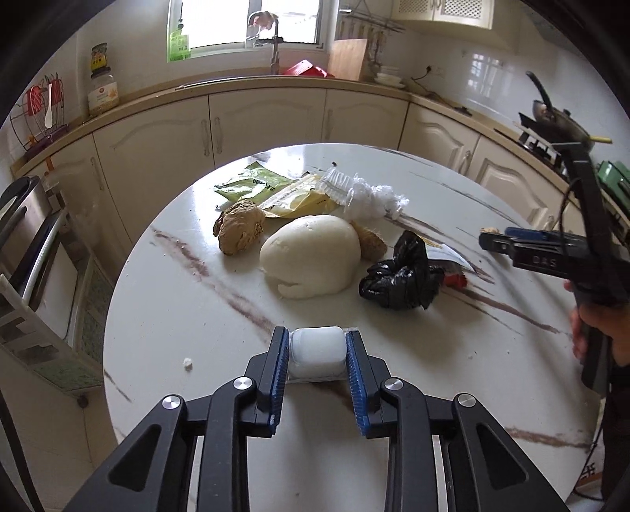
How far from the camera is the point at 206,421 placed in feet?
0.190

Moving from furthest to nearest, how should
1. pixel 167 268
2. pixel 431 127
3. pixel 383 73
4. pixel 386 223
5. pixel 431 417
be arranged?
1. pixel 383 73
2. pixel 431 127
3. pixel 386 223
4. pixel 167 268
5. pixel 431 417

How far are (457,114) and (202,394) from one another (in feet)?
3.509

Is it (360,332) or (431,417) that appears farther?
(360,332)

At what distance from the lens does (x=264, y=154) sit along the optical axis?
0.313 meters

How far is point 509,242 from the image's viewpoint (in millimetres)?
167

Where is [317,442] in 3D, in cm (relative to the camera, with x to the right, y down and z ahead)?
(0.0, 8.2, 10.0)

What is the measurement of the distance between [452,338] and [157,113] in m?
0.877

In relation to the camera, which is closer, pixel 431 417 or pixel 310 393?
pixel 431 417

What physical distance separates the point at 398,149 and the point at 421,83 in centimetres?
74.8

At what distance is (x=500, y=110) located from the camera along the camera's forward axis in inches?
33.43

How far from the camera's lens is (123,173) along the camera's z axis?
1.949 ft

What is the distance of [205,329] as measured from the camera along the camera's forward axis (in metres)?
0.135

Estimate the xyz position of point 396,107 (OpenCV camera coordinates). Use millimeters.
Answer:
(345, -722, 867)

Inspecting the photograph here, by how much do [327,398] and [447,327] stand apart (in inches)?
3.73

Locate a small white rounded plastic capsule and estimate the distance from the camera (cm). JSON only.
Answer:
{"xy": [317, 349], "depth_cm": 11.3}

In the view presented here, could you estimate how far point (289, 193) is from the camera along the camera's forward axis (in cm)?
20.3

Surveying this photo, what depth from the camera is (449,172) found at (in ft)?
1.183
